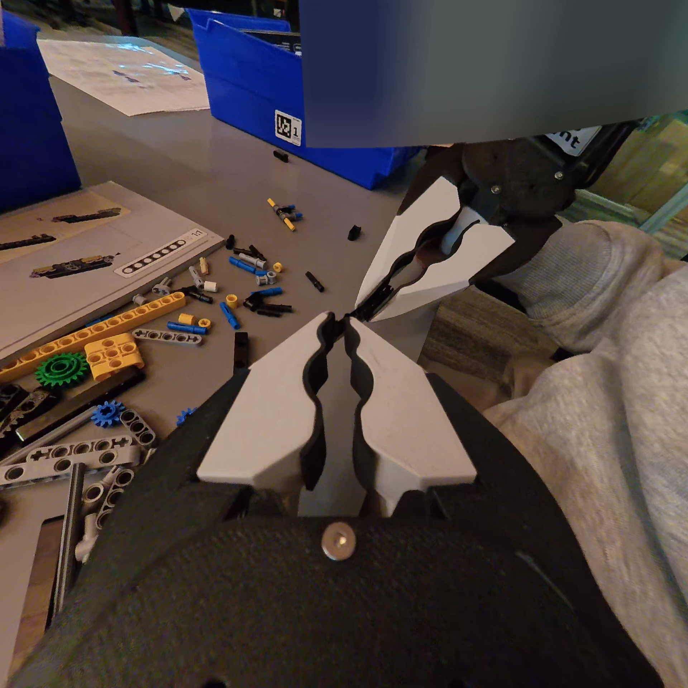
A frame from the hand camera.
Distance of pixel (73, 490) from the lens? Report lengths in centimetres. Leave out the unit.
12.0
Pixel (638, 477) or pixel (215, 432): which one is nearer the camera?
pixel (215, 432)
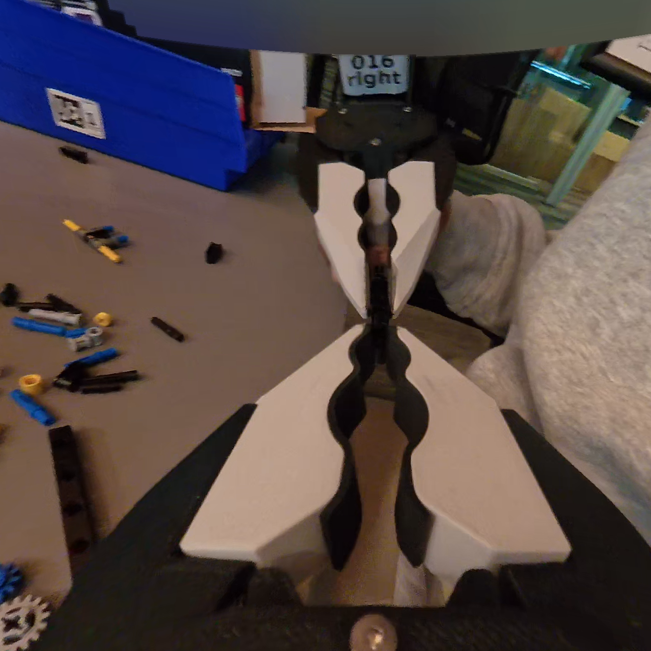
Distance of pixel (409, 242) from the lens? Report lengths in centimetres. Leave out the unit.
19.0
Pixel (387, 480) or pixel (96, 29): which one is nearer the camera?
pixel (387, 480)
